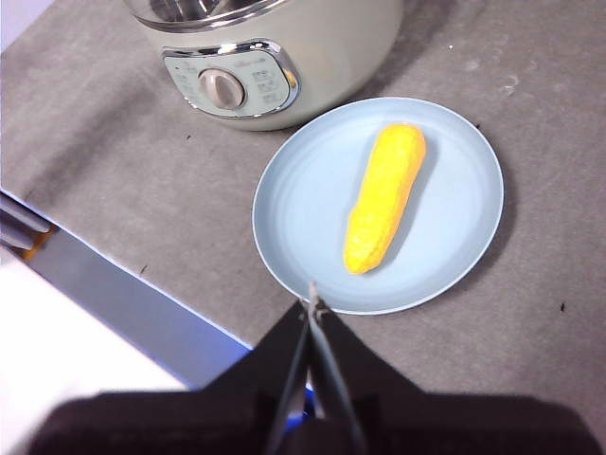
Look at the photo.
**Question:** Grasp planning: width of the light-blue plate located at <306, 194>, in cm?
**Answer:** Maybe 19.7 cm.

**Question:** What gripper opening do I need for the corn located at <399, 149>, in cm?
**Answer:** 3.5 cm

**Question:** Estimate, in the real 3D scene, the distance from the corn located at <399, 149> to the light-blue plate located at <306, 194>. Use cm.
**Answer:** 9.4 cm

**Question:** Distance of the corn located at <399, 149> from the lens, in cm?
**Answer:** Estimated at 33.4 cm.

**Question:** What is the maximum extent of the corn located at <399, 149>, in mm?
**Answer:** Roughly 127 mm at its longest.

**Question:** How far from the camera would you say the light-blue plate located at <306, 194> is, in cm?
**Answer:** I'd estimate 38.3 cm.

